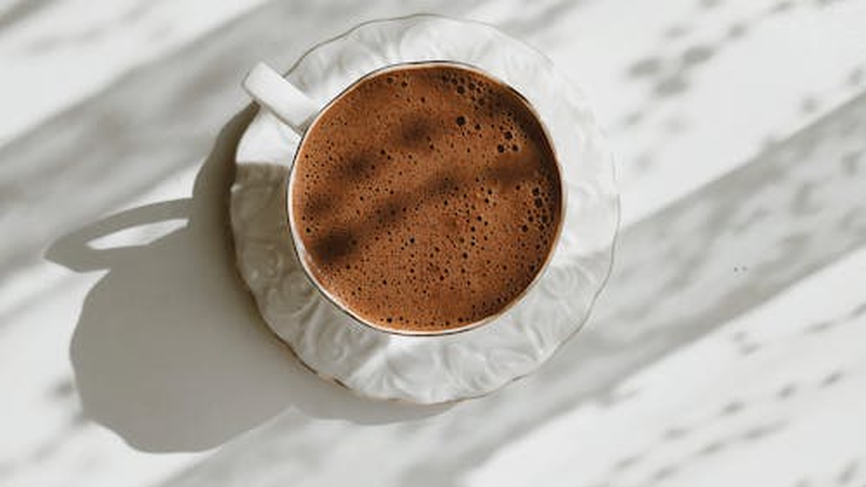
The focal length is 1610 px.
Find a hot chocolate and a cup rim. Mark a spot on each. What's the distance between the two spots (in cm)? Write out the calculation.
Hot chocolate: pixel (425, 198), depth: about 56.8 cm
Cup rim: pixel (397, 330), depth: about 56.6 cm
Gap across the image: about 4.7 cm
Depth gap = 56.8 - 56.6 = 0.2 cm
Straight-line distance = sqrt(gap across the image^2 + depth gap^2) = sqrt(4.7^2 + 0.2^2) = 4.7 cm
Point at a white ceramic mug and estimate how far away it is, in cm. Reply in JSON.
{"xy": [305, 116], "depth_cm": 55.1}
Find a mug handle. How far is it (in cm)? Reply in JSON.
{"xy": [279, 97], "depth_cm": 54.8}
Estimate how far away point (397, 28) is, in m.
0.612
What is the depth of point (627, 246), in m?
0.639
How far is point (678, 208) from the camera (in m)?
0.641
